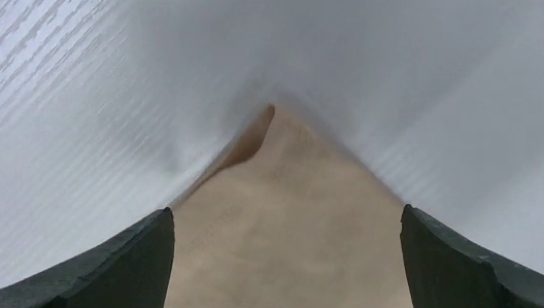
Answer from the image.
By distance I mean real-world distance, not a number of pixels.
> distance from the spot at pixel (247, 277) to the spot at pixel (309, 91)?
8.5 centimetres
> Under 7 centimetres from the camera, the spot at pixel (420, 260)? Return a boolean.
False
> How far off is the spot at pixel (276, 155) from whoever took this picture?
16.3 centimetres
> How far away does the spot at pixel (309, 91) sit from the point where this was shot?
15.2 centimetres
> Where along the depth axis is the spot at pixel (413, 114), counting from the camera?
16.0 centimetres
> Work out how far the spot at pixel (266, 135) is from the camera's viewpoint.
15.8 centimetres
> Depth of the spot at pixel (30, 259) from the viewer?
17.3 centimetres
